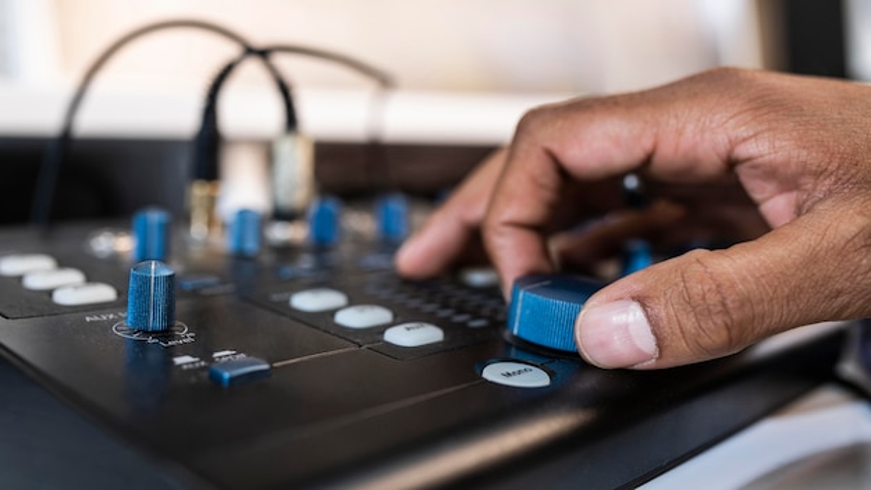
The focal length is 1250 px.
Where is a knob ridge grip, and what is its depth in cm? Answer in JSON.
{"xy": [548, 308], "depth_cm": 33.2}
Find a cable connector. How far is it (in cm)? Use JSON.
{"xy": [292, 176], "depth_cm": 47.1}
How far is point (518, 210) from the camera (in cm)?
39.6
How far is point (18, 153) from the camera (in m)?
0.486
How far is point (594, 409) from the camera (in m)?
0.303
